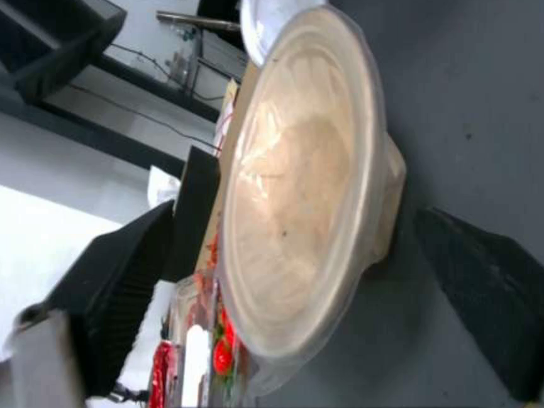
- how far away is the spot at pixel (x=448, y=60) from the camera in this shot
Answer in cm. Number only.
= 18.9
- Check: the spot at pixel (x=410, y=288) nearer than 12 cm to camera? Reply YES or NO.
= NO
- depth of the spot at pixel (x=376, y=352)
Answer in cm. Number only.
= 18.7
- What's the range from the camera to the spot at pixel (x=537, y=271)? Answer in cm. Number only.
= 8.1
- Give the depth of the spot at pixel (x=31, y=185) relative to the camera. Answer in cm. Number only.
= 69.4
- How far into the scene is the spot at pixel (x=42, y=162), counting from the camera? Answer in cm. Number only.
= 74.6
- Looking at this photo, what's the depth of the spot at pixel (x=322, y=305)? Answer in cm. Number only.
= 11.9
